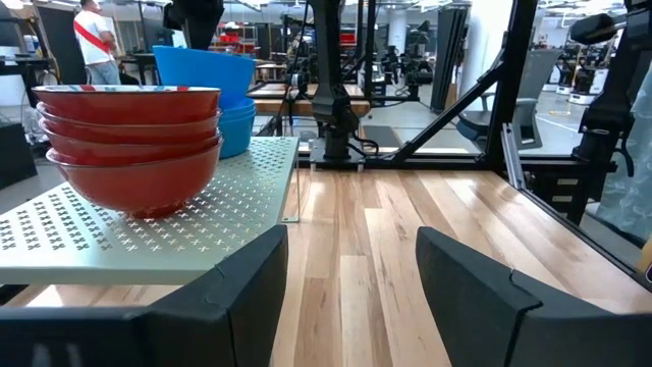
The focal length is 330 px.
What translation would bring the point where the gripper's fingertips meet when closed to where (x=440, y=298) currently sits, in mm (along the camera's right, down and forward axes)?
(20, 11, -20)

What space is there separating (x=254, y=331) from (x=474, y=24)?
13.787 ft

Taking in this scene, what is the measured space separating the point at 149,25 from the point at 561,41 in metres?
5.243

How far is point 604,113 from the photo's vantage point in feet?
2.315

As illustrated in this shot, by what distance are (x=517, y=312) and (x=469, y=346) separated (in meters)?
0.022

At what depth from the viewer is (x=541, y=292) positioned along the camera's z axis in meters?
0.065

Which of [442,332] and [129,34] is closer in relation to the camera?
[442,332]

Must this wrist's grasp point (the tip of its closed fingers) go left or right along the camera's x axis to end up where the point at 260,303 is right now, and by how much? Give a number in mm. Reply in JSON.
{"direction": "left", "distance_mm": 25}

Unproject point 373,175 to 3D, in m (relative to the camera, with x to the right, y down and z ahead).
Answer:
(0.099, -0.023, 0.729)

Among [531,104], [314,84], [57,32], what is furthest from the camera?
[57,32]

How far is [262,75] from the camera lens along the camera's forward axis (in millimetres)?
2729

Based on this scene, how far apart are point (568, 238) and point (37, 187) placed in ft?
12.541

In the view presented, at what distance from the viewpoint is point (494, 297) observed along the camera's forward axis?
0.066 meters

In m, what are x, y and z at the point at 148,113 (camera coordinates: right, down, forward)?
(-0.112, -0.045, 0.203)

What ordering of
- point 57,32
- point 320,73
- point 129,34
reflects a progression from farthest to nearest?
point 129,34 > point 57,32 > point 320,73

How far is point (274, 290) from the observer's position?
86 millimetres

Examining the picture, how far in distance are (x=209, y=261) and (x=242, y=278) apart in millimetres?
152

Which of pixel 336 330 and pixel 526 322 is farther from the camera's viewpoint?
pixel 336 330

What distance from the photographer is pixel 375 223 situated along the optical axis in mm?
532

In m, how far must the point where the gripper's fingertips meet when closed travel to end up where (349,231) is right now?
0.403

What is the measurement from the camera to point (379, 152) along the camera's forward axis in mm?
801

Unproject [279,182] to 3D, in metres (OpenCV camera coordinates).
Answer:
(-0.048, -0.003, 0.327)

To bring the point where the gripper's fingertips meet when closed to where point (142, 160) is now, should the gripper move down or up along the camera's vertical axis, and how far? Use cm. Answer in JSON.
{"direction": "up", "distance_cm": 3.6}

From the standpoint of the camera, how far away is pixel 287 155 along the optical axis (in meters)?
0.409

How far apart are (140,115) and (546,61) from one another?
2576 mm

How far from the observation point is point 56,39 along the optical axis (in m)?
3.471

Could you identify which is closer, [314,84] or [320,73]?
[320,73]
